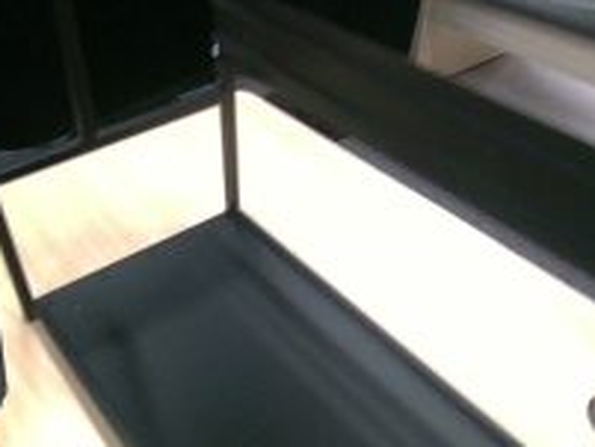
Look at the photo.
Prompt: Range to pixel (259, 176), in centimeters? A rough figure will do. Leave out the unit.
Response: 60

Prompt: Could you work out the distance between pixel (371, 418) and pixel (276, 282), in centimeters? A rough figure will do. Leave out the unit.
Response: 13

Prompt: Let me check the distance from pixel (137, 45) to pixel (259, 176). (Unit: centimeters) A rough figure will do. Leave out the unit.
Response: 109

